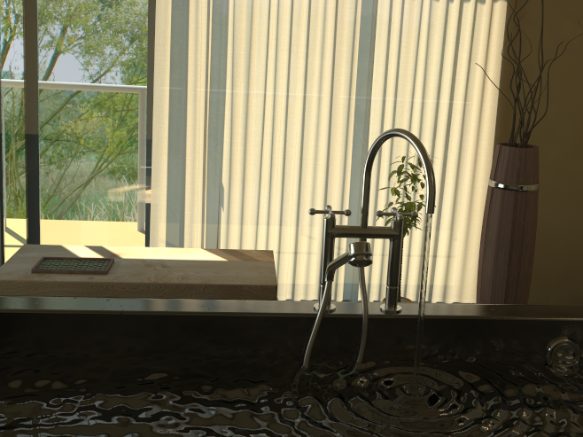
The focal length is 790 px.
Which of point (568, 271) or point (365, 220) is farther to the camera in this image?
point (568, 271)

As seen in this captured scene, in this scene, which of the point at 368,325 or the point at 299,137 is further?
the point at 299,137

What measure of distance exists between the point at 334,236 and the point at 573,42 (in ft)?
8.79

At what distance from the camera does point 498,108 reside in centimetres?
403

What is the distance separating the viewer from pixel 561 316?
1.93 m

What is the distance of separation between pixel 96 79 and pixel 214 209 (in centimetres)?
90

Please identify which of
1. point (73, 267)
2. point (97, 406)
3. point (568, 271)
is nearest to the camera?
point (97, 406)

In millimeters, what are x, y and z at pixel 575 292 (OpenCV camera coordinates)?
(1574, 414, 4296)

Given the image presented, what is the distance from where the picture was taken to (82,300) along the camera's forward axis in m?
1.91

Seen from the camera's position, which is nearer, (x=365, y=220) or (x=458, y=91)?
(x=365, y=220)

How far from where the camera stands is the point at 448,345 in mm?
1916

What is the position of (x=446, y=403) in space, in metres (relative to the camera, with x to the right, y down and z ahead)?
(0.33, 0.40, 1.69)

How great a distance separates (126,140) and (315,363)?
2.54 meters

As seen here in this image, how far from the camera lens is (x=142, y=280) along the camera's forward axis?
10.4ft

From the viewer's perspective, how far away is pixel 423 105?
396cm

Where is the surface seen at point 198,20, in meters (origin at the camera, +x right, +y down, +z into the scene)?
(-0.45, -0.96, 3.80)

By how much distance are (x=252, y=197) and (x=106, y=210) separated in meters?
0.80

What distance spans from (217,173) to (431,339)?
2.26 m

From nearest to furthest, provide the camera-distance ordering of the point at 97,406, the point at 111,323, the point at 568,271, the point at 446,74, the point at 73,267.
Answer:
the point at 97,406, the point at 111,323, the point at 73,267, the point at 446,74, the point at 568,271

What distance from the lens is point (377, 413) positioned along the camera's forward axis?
1.64 metres

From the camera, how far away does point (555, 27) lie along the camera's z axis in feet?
12.9

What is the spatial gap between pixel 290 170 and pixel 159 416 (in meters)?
2.48

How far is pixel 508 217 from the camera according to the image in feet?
11.0
